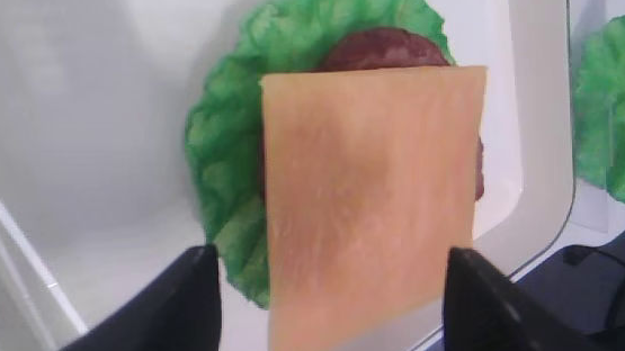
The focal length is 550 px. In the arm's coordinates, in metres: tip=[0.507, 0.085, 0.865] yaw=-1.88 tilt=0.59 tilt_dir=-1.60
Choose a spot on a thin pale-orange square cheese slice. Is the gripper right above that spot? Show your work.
Thin pale-orange square cheese slice: pixel (368, 196)
Spot straight below the gripper: (266, 224)
Error right in the image ≈ 0.033 m
Error up in the image ≈ 0.002 m
Image right, in the arm's axes = (cos(yaw), sin(yaw)) = (cos(-1.88), sin(-1.88)) = (-0.304, -0.953)
Image up, in the arm's axes = (-sin(yaw), cos(yaw)) = (0.953, -0.304)
Move = error right × image right + error up × image up = 0.033 × (-0.304, -0.953) + 0.002 × (0.953, -0.304) = (-0.008, -0.032) m
Target = tip + move = (0.507, 0.085) + (-0.008, -0.032) = (0.499, 0.053) m
Length of the move = √((-0.008)² + (-0.032)²) = 0.033 m
Lined up (within 0.02 m)? 0.033 ≥ 0.02, so no
